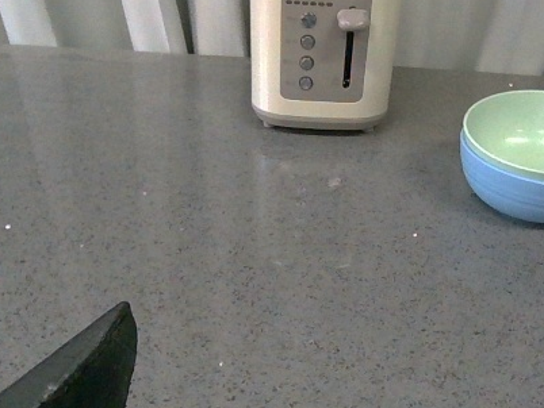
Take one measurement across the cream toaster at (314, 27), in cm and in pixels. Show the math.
Actual size ≈ 14.2 cm
Opposite edges: (251, 25), (397, 30)
Apparent size = √((397 - 251)² + (30 - 25)²) = 146 px
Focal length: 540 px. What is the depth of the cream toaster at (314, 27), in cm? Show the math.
Distance = focal length · actual size / apparent size = 540 · 14.2 / 146 = 52.5 cm
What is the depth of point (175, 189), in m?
0.480
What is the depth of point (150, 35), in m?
0.793
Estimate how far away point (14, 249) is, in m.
0.402
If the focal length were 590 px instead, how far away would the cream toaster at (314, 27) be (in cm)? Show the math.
Distance = focal length · actual size / apparent size = 590 · 14.2 / 146 = 57.4 cm
